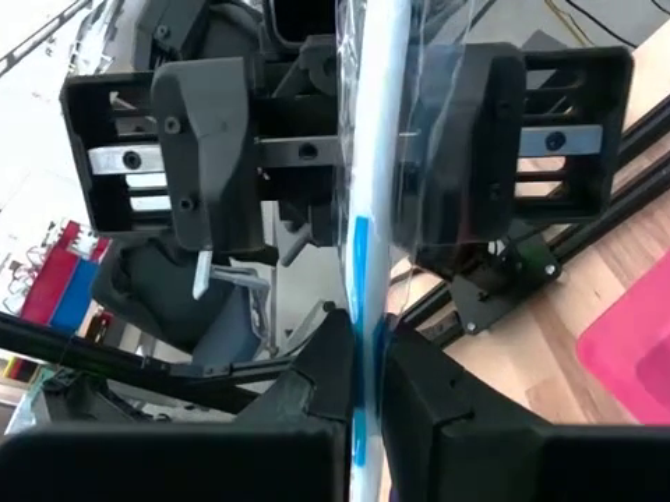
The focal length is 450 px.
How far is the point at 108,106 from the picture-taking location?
0.517ft

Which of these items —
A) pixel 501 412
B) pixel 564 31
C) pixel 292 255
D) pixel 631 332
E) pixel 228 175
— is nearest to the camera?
pixel 501 412

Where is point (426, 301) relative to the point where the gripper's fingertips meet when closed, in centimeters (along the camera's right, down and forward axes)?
(11.2, 4.7, 48.6)

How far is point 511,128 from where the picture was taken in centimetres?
13.5

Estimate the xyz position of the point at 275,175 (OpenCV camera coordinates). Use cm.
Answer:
(-2.2, -2.8, 16.5)

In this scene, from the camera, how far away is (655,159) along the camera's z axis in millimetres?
440

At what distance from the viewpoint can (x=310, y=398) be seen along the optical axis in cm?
6.4

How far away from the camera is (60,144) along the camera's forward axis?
368.4 cm

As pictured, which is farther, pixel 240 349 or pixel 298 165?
pixel 240 349

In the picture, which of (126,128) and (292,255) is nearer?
(126,128)

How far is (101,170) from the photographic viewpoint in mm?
156

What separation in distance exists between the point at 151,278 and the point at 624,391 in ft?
6.380

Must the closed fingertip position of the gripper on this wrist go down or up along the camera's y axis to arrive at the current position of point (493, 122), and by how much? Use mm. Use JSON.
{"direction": "up", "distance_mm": 56}

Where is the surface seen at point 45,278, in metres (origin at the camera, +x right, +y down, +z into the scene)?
(-1.996, 0.187, 3.040)

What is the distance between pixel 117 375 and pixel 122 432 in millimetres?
579

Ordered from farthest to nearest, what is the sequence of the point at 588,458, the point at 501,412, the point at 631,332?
the point at 631,332 → the point at 501,412 → the point at 588,458

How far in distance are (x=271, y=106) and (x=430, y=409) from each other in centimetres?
12.2

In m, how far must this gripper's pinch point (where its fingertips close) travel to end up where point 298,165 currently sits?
0.070

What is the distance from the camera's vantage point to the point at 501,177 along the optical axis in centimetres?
13.9

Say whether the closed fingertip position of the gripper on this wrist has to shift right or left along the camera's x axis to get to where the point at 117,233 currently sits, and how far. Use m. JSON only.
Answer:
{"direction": "left", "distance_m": 0.088}

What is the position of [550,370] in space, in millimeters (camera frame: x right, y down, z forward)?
(209, 116, 443)

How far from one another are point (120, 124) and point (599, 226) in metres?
0.446

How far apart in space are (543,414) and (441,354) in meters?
0.416

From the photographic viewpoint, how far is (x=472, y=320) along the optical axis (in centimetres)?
51.7

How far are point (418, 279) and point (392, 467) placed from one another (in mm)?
575

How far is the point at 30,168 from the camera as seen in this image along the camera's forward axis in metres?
3.577
